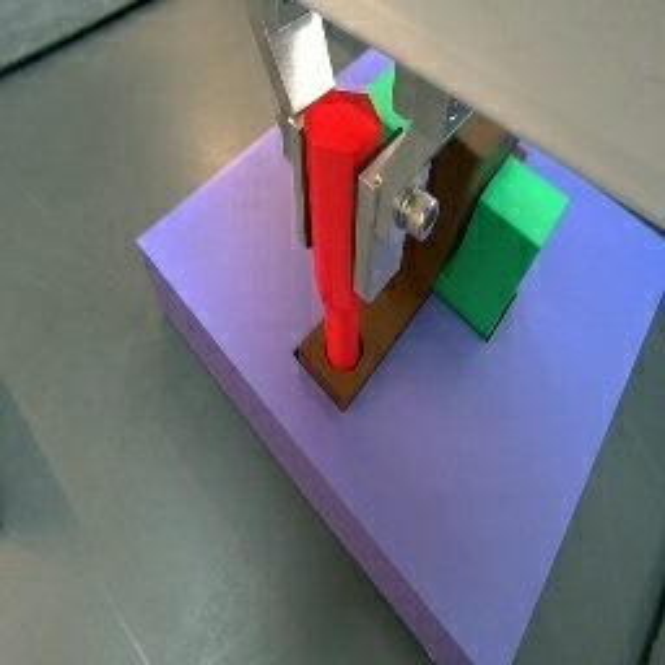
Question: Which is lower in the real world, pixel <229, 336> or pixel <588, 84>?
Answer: pixel <229, 336>

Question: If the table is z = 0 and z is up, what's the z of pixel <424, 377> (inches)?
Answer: 2.2 inches

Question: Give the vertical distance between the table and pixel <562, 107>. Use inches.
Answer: 7.7 inches

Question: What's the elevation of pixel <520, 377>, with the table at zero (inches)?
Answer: 2.2 inches

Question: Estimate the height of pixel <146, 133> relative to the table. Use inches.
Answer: 0.0 inches

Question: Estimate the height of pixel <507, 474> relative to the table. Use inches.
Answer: 2.2 inches

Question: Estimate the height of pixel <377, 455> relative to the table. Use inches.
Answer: 2.2 inches

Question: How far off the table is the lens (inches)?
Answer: 9.1 inches

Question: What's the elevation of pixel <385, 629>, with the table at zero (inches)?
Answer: 0.0 inches

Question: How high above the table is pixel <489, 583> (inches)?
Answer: 2.2 inches

